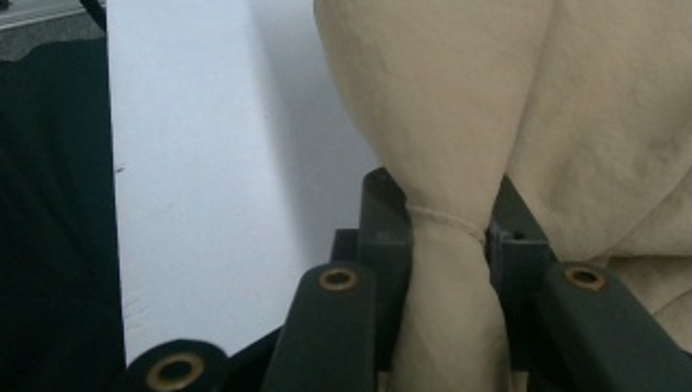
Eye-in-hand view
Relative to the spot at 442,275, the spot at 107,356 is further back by 17.0 cm.
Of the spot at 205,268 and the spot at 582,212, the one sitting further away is the spot at 205,268.
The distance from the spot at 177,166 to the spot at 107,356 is 13.2 cm.
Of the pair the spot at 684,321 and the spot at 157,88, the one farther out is the spot at 157,88.
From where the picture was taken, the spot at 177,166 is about 16.6 cm away.
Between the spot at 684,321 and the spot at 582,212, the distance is 3.7 cm.
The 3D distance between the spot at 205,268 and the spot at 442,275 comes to 9.4 cm.
